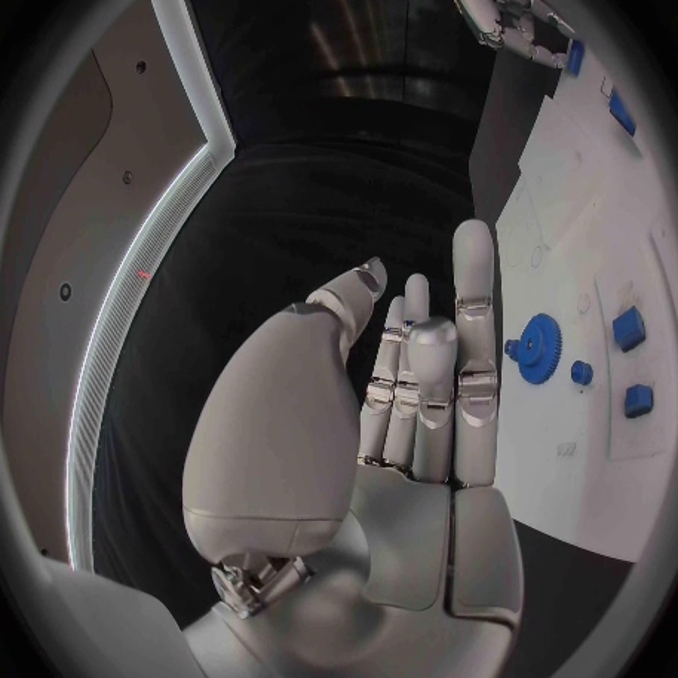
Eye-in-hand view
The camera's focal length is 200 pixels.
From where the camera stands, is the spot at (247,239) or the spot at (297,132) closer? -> spot at (247,239)
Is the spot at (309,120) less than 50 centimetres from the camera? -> no
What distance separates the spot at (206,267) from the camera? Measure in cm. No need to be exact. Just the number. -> 79
